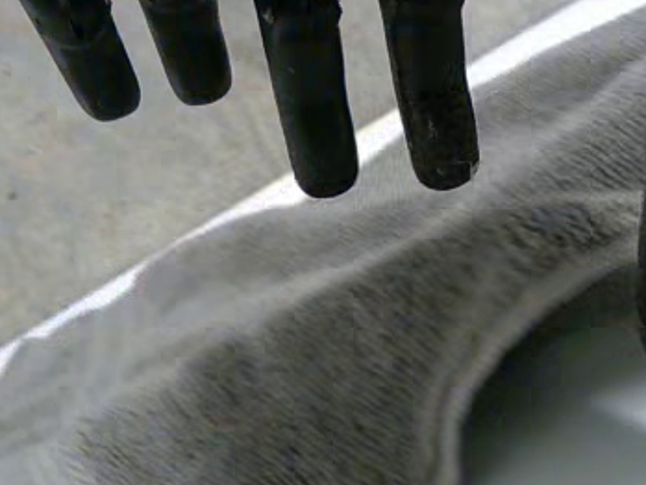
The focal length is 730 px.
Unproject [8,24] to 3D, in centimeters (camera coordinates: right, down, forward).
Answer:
(-24.4, -16.9, 61.8)

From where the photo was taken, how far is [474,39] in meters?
0.740

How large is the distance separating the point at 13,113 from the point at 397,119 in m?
0.320

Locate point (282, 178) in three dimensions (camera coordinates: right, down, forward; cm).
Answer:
(-3.6, -5.8, 69.0)

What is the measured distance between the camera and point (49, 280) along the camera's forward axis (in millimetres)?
647

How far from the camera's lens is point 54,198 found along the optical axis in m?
0.641

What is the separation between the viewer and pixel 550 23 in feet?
2.385

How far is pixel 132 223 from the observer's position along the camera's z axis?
0.661 meters

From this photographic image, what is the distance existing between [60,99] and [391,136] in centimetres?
27.3

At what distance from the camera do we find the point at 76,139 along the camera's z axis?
0.641 meters

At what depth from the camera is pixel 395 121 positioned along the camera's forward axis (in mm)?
680

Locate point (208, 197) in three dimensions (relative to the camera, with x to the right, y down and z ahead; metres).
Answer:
(-0.101, -0.039, 0.678)

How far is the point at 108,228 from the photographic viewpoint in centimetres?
65.6

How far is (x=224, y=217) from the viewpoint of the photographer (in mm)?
669
